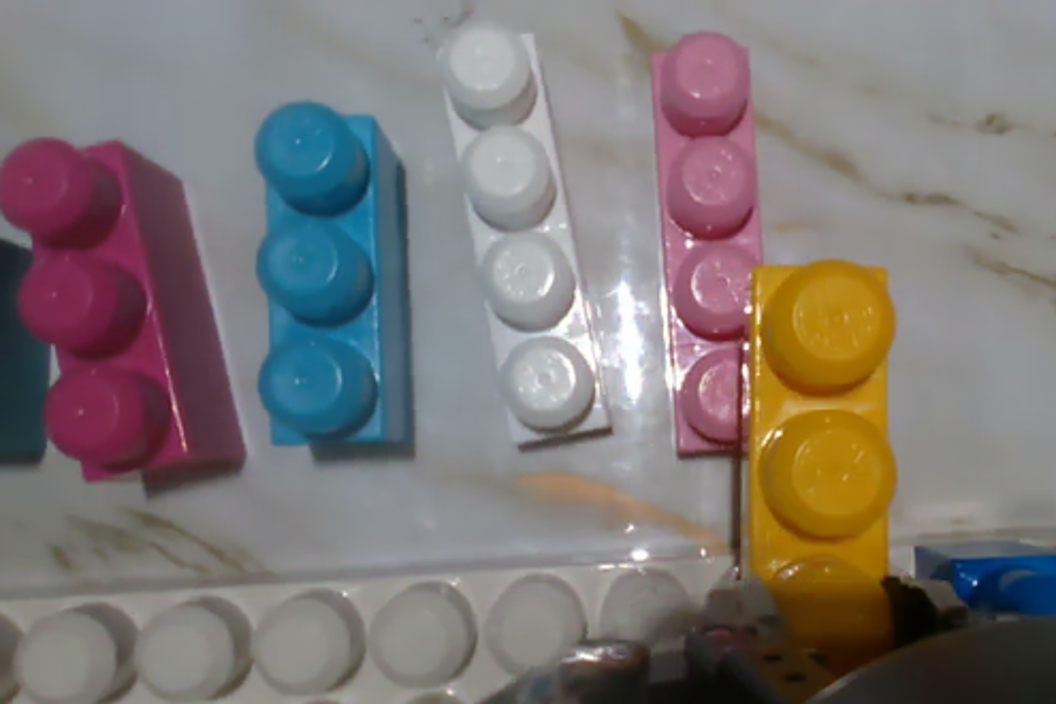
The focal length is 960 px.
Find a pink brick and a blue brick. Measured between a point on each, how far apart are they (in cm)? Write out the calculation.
Pink brick: at (139, 412), depth ≈ 25.8 cm
Blue brick: at (333, 248), depth ≈ 26.0 cm
Offset in the image plane ≈ 6.7 cm
Depth offset = 26.0 - 25.8 = 0.2 cm
Straight-line distance = √(offset in the image plane² + depth offset²) = √(6.7² + 0.2²) = 6.7 cm
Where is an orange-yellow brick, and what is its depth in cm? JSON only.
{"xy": [822, 478], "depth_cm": 19.3}
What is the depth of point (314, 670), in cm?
26.6
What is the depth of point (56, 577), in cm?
30.5
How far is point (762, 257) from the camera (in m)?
0.319
